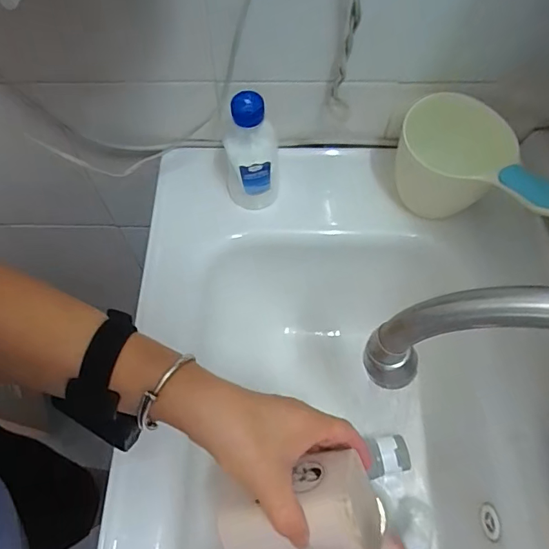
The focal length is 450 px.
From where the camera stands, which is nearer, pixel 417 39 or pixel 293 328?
pixel 417 39

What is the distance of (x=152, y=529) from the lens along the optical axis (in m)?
0.398

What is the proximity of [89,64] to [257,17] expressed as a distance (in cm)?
18.6

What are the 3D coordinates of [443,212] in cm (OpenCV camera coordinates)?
(18.6, -6.9, 51.0)

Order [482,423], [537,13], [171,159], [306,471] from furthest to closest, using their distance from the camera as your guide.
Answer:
[171,159] > [482,423] > [537,13] > [306,471]

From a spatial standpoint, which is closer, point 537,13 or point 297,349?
point 537,13

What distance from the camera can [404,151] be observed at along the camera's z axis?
1.537ft

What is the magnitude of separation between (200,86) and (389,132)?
0.750ft

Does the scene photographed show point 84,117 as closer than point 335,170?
Yes

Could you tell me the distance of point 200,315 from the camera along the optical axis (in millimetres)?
568

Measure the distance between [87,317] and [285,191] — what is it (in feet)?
1.192

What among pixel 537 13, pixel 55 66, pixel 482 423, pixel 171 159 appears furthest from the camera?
pixel 171 159

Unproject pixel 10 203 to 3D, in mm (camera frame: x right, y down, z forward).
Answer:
(-422, -114, 702)

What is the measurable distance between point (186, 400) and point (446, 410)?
35.6 cm

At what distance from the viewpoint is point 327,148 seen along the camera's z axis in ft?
1.840

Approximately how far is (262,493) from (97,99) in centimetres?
43.9

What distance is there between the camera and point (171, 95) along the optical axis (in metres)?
0.493

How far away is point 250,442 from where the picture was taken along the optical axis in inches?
11.48

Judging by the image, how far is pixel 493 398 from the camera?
0.507 m

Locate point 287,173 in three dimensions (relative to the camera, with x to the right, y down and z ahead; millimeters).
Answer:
(16, -131, 583)

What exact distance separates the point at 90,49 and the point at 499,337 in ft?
1.708

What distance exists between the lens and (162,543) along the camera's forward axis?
39.6 cm

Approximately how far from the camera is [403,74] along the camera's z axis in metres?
0.474
